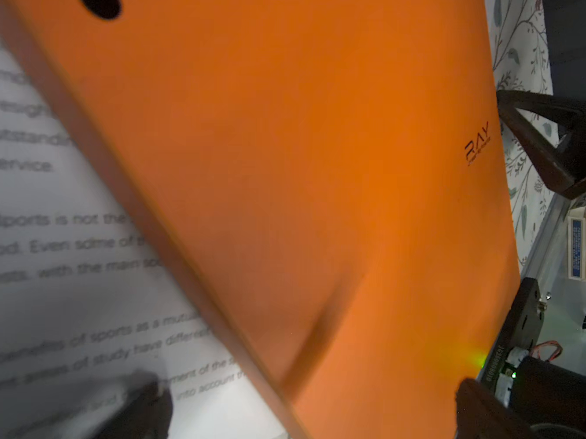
From where this photo was taken, how far away is the point at (x=184, y=220)? Answer in cm. Number only.
8.1
Give the pixel coordinates of the small dark logo. (Use unknown if it's out of view.)
(x=477, y=143)
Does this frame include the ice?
Nope.
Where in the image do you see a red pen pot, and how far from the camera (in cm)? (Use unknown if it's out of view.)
unknown
Is the distance from the camera to the point at (x=528, y=134) smaller than the distance from the camera to the folder at (x=301, y=168)? (Use unknown if it's out of view.)
Nope.
